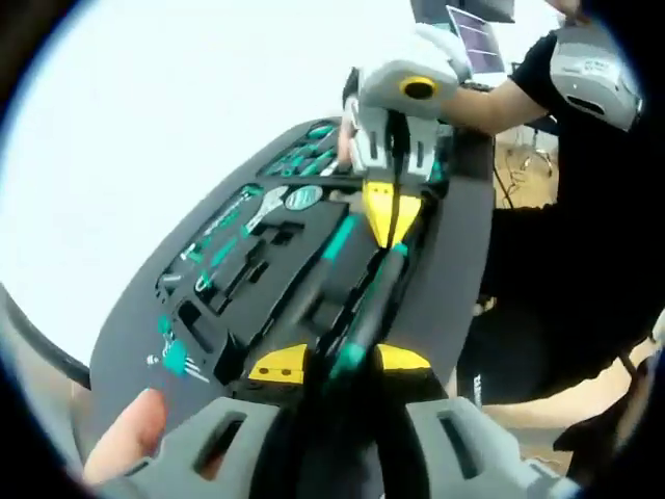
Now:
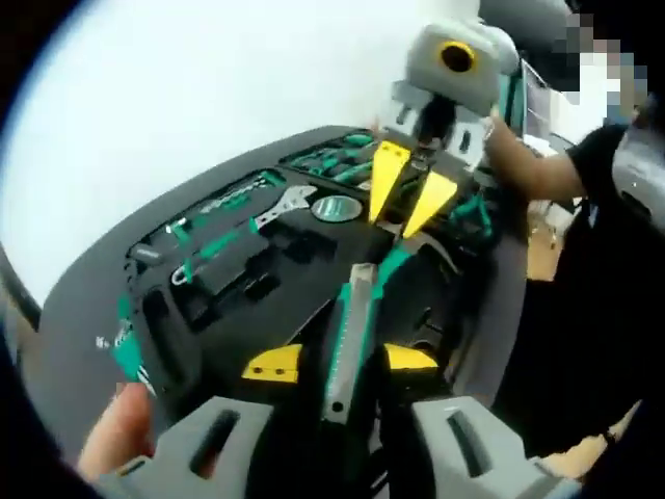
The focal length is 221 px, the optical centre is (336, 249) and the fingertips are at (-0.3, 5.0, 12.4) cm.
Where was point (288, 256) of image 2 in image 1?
[274, 244]
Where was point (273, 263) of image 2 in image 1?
[264, 251]
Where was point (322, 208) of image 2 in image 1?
[293, 200]
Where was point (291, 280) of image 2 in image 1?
[277, 259]
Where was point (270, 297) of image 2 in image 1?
[264, 275]
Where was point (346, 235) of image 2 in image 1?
[313, 216]
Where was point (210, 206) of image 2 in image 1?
[211, 227]
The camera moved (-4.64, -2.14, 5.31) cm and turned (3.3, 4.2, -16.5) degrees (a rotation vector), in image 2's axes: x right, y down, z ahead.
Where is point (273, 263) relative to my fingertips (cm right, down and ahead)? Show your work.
Same point in image 1: (264, 251)
Lens distortion: too large to triangulate
Estimated depth ≈ 19.2 cm
Right of the camera ≈ -5.7 cm
Down from the camera ≈ 1.3 cm
From the fingertips = (right, down, depth) − fingertips = (-5.7, 1.3, 19.2) − (-0.3, 5.0, 12.4) = (-5.4, -3.7, 6.8) cm
Between the fingers? no
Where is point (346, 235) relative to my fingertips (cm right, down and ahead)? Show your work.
Same point in image 1: (313, 216)
Lens distortion: small
With the camera's turn undone = (313, 216) rotated by (-3.3, -4.2, 16.5) degrees = (305, 221)
Parallax in x = 305 − 346 = -41 px
Pixels from centre = 305 − 336 = -31 px
Depth = (focal length × move right − pixels from centre × move ahead) / parallax = (221 × (-4.64) − (-31) × 5.31) / (-41) = (-1025.44 − (-164.61)) / (-41) = -860.83 / (-41) = 21.0 cm
Right of the camera = (x − centre x) × depth / focal length = (346 − 336) × 21.0 / 221 = 1.0 cm
Down from the camera = (y − centre y) × depth / focal length = (235 − 249) × 21.0 / 221 = -1.3 cm
From the fingertips = (right, down, depth) − fingertips = (1.0, -1.3, 21.0) − (-0.3, 5.0, 12.4) = (1.3, -6.3, 8.6) cm
Between the fingers? no
